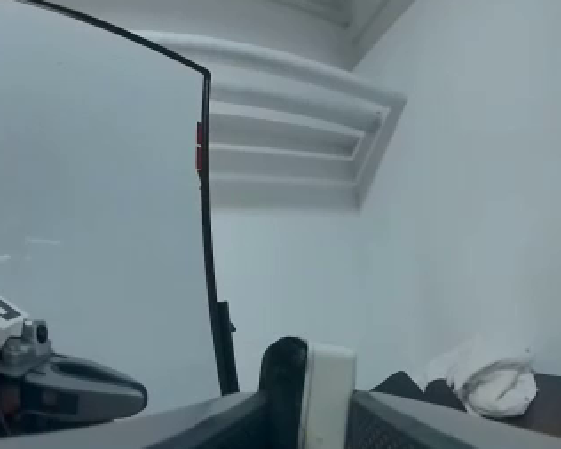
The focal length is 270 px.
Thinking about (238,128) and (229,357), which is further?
(238,128)

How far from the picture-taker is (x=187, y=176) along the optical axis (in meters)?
0.56

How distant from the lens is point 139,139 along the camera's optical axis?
19.73 inches

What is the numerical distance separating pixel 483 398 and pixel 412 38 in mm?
1558

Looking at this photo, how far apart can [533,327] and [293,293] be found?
1053 mm

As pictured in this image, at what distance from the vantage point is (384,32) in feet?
4.42

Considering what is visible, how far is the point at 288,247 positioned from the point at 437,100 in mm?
1006

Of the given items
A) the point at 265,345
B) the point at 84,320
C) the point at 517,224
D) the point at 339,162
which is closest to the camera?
the point at 84,320

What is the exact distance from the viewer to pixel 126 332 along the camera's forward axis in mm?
397

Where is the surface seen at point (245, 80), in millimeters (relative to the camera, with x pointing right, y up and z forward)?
(-161, 635, 1145)

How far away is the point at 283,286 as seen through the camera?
132.4 centimetres

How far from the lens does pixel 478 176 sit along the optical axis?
33.57 inches

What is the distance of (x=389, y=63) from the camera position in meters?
1.31

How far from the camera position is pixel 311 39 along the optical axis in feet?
5.38

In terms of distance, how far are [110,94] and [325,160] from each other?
131.1 cm

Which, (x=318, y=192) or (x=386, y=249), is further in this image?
(x=318, y=192)

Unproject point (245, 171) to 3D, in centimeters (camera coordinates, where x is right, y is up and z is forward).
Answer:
(-18.6, 28.6, 144.8)

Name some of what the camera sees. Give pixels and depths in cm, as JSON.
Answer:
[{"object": "eraser", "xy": [299, 432], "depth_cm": 8.9}]
